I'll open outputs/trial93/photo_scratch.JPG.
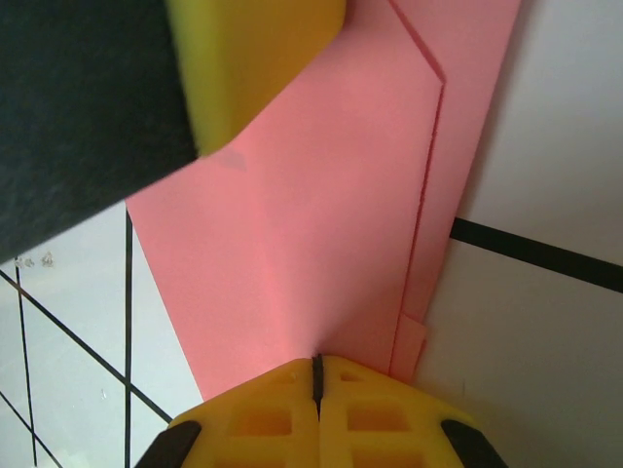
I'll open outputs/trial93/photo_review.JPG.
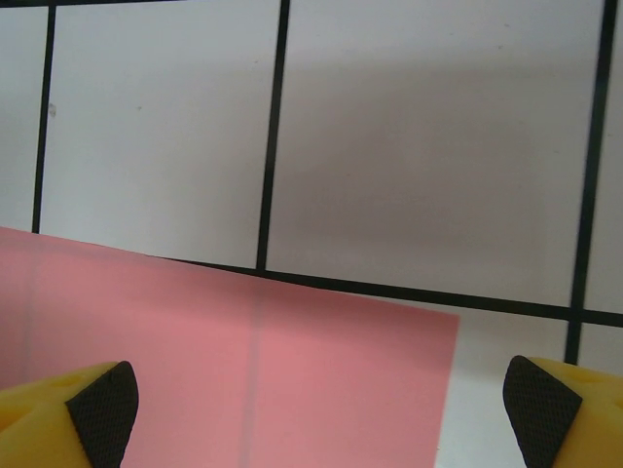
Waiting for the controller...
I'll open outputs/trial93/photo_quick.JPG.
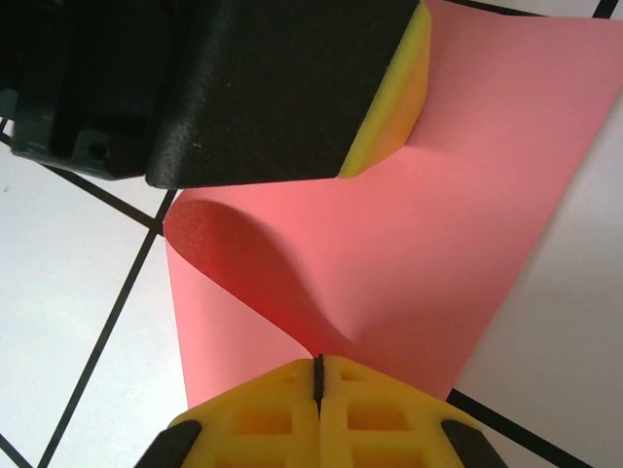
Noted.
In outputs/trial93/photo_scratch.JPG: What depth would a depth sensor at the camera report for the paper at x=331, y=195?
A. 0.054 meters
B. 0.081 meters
B
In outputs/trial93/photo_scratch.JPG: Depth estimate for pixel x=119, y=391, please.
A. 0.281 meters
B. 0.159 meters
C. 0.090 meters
B
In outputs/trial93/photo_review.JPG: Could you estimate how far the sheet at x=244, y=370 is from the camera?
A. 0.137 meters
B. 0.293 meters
A
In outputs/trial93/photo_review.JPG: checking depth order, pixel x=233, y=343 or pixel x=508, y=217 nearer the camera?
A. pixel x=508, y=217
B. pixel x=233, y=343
A
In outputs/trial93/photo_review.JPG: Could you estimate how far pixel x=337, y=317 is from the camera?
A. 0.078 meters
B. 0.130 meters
B
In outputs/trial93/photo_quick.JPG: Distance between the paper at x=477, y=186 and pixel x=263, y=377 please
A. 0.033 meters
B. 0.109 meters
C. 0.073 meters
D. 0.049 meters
C
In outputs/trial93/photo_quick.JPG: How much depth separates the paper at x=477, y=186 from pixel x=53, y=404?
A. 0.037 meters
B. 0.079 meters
A
